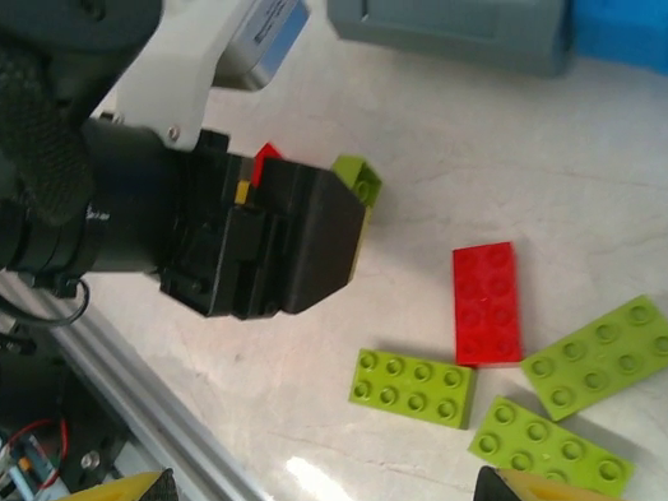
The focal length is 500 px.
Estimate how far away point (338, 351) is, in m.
0.314
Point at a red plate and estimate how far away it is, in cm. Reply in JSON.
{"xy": [486, 304], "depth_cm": 25.9}
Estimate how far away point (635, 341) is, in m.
0.221
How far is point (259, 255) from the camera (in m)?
0.192
